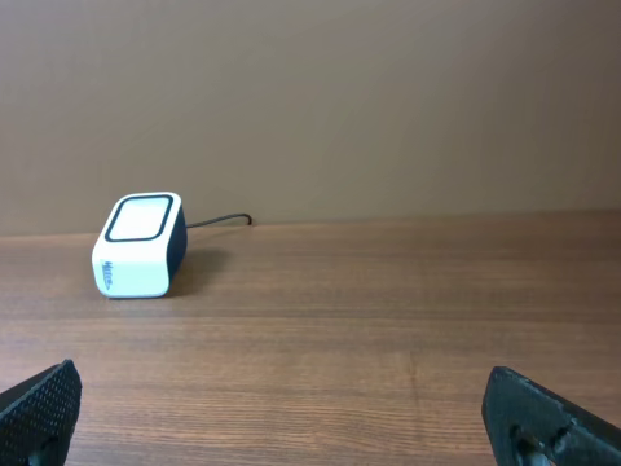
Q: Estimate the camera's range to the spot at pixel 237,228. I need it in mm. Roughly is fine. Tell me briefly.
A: It's roughly 631 millimetres from the lens.
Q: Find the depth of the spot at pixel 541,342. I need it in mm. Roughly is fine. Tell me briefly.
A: Around 375 millimetres.
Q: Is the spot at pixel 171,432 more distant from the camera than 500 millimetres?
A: no
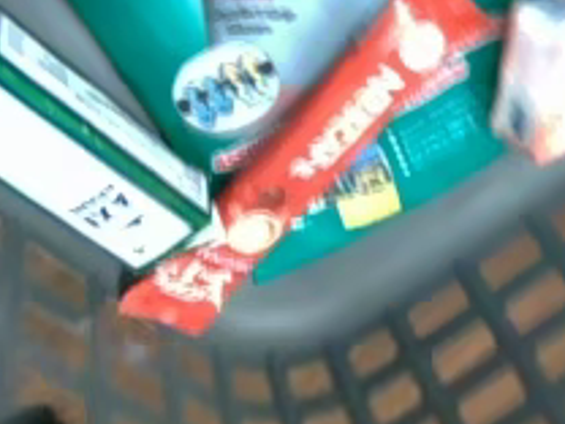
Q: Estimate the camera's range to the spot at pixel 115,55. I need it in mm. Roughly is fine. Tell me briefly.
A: It's roughly 268 millimetres from the lens.
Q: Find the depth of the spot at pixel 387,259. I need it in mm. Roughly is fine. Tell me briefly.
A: Around 362 millimetres.
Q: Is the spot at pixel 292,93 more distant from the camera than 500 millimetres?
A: no
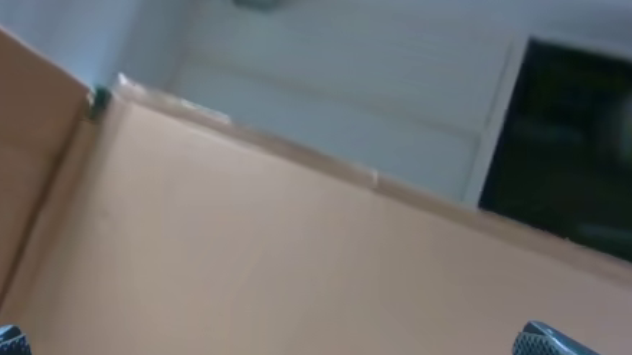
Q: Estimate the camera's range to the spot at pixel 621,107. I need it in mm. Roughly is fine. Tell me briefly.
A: It's roughly 2203 millimetres from the lens.
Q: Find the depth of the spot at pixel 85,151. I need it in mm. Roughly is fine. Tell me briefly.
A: Around 806 millimetres.
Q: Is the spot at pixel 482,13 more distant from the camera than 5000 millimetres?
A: no
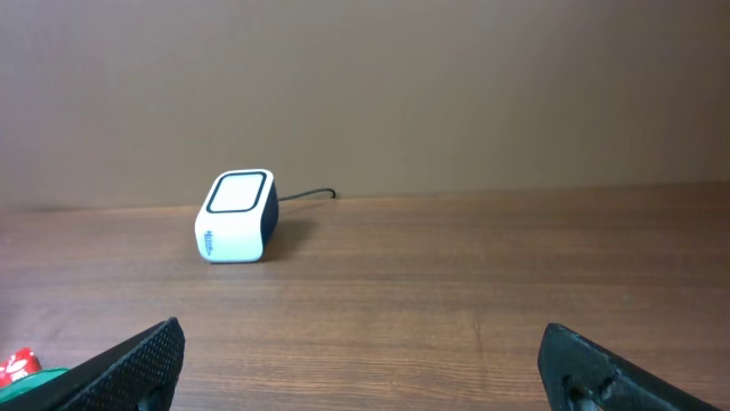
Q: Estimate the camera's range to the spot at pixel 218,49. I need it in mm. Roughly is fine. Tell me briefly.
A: It's roughly 560 millimetres from the lens.
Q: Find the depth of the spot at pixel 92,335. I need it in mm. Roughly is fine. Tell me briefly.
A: Around 384 millimetres.
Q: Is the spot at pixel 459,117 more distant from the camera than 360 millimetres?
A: yes
